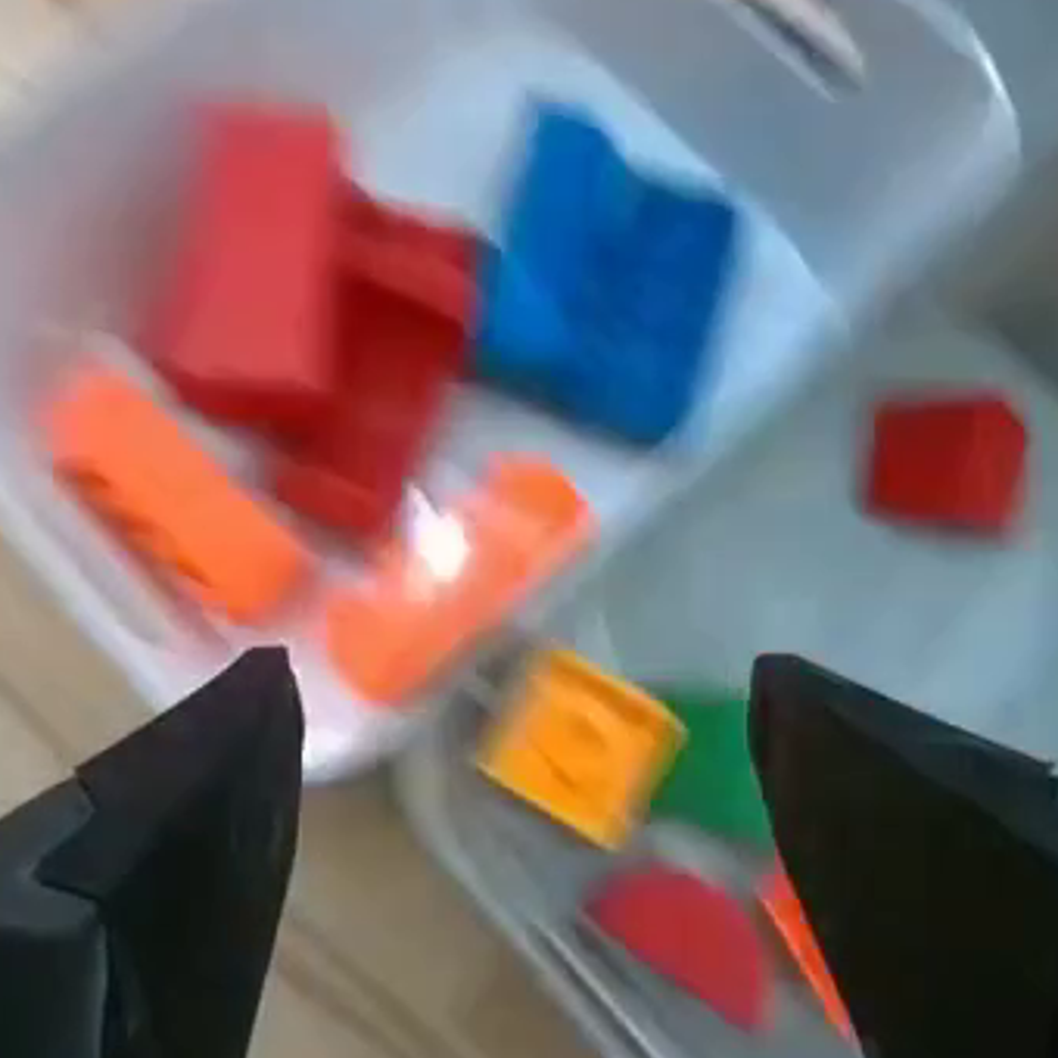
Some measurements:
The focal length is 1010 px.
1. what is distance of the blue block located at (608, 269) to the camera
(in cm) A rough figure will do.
Roughly 24 cm.
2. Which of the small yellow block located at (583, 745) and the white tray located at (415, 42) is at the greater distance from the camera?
My answer is the white tray.
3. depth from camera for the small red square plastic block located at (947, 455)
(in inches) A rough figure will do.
Looks like 10 in.
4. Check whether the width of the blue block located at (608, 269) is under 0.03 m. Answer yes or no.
no
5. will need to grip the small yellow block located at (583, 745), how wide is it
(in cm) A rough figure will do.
roughly 4 cm
